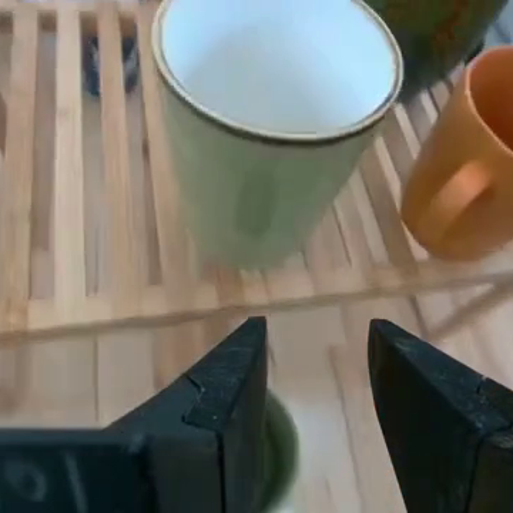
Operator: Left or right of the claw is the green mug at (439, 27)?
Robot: Right.
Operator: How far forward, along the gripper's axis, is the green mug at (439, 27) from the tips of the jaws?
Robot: Approximately 22.4 cm.
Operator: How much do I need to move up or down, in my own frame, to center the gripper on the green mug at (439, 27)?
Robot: Up: 9.1 cm.
